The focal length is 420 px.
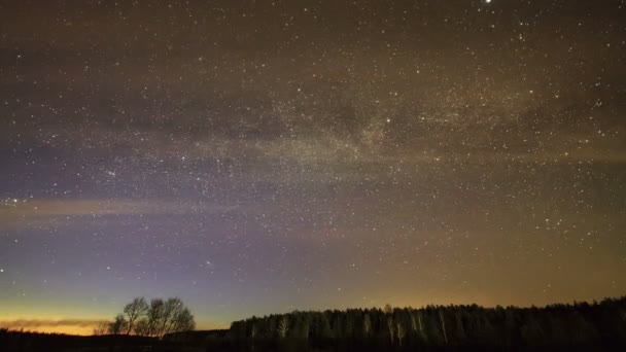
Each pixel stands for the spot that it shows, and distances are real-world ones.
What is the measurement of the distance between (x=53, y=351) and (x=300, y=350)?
3471 cm

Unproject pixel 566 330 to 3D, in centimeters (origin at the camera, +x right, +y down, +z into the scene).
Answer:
(3371, 2058, 5550)

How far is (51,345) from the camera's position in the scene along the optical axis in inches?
2174

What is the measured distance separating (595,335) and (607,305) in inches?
660

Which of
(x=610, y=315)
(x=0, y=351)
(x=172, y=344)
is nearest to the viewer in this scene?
(x=0, y=351)

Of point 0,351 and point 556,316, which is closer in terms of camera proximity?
point 0,351

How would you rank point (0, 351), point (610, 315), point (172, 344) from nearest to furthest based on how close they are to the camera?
1. point (0, 351)
2. point (610, 315)
3. point (172, 344)

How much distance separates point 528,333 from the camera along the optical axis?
193 ft

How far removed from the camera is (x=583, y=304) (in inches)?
2958

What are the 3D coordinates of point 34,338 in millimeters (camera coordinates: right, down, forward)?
(-38620, 22486, 57938)

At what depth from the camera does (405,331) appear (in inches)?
3130

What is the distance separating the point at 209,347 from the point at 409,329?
36.8 meters

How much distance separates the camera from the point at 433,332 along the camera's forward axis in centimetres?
7269

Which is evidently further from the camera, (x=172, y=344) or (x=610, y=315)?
(x=172, y=344)

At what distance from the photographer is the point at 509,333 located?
62.3 metres

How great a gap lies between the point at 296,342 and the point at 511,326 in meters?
36.3

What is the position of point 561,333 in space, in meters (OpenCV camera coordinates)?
(32.02, 20.36, 53.81)

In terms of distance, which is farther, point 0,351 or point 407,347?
point 407,347

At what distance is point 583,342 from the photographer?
4972cm

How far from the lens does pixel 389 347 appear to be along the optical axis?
2904 inches

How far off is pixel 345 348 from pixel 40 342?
47858 millimetres

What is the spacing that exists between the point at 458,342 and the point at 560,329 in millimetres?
17562

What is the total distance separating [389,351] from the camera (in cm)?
7131
